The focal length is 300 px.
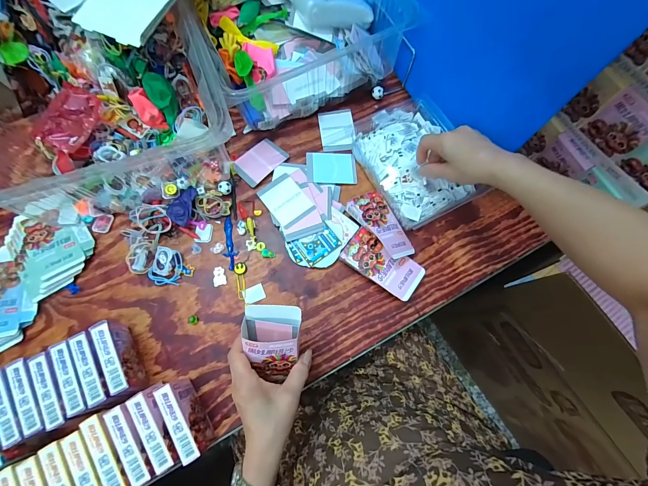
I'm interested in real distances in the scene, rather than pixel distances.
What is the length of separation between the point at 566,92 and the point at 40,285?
2.479ft

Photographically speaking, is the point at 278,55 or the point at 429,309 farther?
the point at 278,55

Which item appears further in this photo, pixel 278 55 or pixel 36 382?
pixel 278 55

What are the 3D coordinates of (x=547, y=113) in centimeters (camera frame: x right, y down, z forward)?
(27.5, -15.9, 37.2)

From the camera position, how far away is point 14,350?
1.500 ft

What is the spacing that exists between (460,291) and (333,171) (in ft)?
0.958

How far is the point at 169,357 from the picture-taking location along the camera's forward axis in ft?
1.476

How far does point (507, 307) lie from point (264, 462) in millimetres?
573

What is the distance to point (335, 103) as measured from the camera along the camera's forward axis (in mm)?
582

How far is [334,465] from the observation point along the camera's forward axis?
0.350m

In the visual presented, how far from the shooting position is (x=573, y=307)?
47.8cm

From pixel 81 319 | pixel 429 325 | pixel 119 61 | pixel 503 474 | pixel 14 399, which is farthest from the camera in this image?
pixel 429 325

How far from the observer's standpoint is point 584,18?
0.314m

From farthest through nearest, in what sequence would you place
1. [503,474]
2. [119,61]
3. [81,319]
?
[119,61] > [81,319] > [503,474]

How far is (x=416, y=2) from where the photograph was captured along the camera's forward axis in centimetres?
47.5

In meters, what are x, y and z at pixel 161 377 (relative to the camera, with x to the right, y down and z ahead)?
(-0.240, 0.198, 0.448)

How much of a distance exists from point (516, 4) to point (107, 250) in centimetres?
68.2

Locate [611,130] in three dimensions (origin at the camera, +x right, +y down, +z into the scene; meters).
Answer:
(0.390, -0.153, 0.409)

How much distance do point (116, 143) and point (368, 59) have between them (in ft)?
1.540

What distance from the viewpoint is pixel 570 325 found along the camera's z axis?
1.645 ft

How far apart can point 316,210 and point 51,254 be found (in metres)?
0.423

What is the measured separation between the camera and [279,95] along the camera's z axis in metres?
0.545

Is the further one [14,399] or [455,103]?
[455,103]
